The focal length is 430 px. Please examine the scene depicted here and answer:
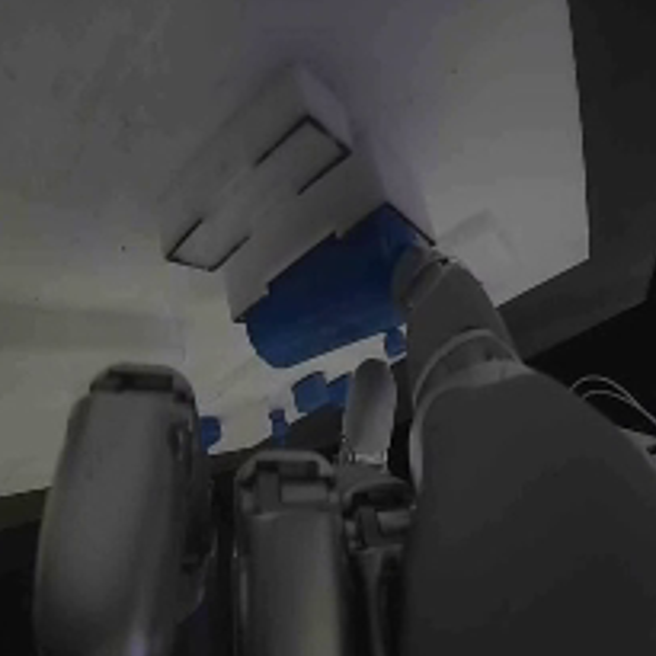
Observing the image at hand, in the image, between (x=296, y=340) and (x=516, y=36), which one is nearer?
(x=516, y=36)

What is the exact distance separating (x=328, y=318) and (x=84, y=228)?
0.270 feet

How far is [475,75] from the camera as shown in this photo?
0.413ft

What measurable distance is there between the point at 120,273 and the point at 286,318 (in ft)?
0.205

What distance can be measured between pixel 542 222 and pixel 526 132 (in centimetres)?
9.8

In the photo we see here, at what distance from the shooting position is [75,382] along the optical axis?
0.193 meters

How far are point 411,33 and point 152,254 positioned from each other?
0.100 meters

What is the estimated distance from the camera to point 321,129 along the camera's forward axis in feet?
0.365

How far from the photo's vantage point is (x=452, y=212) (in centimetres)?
19.6

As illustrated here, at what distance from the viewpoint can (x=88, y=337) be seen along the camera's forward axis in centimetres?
17.1

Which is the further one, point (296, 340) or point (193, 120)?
point (296, 340)

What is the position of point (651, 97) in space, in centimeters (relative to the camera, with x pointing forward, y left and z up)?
(15.2, -13.9, 9.3)

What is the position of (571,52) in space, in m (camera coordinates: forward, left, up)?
(0.123, -0.077, 0.080)

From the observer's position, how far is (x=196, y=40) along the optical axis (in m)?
0.090

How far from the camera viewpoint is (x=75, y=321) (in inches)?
6.28

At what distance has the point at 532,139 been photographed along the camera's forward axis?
0.537ft

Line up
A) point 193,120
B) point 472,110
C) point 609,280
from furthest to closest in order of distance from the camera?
point 609,280, point 472,110, point 193,120

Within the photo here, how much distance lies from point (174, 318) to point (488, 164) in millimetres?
144

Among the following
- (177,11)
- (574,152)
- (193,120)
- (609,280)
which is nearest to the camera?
(177,11)

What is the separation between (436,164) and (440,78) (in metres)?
0.040

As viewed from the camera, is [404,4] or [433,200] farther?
[433,200]

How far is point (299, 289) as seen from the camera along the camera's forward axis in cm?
15.0

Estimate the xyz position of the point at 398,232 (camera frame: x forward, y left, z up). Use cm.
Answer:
(14.0, -2.2, 2.6)
